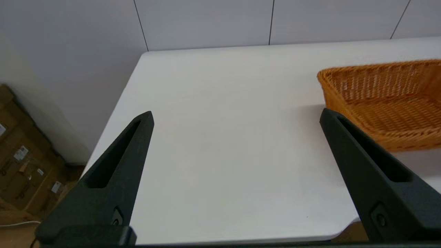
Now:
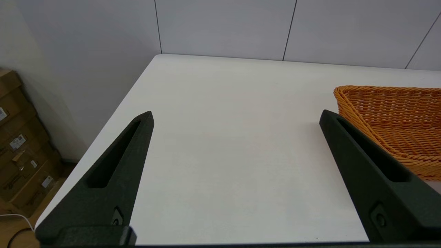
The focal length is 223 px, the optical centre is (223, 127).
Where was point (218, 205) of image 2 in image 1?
[217, 196]
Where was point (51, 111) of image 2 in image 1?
[48, 120]
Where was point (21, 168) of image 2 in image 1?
[29, 178]
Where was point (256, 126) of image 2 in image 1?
[246, 116]
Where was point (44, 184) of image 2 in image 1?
[53, 189]
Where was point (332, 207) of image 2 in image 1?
[321, 186]
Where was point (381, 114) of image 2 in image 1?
[365, 91]
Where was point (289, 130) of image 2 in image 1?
[278, 117]
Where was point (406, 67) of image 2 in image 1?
[391, 37]
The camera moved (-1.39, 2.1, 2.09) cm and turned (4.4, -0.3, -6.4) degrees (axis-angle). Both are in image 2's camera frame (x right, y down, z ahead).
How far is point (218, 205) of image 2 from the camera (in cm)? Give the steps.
In image 1: (217, 196)
Lens distortion: small
With the camera's turn undone = (217, 196) rotated by (-4.4, 0.3, 6.4) degrees = (209, 214)
Disparity in x = 209 − 218 = -9 px, too small to triangulate
Depth ≈ 31.4 cm
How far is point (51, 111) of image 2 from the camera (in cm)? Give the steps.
In image 1: (48, 120)
Lens distortion: small
With the camera's turn undone = (48, 120) rotated by (-4.4, 0.3, 6.4) degrees = (51, 118)
Disparity in y = 118 − 111 = 7 px, too small to triangulate
Depth ≈ 81.9 cm
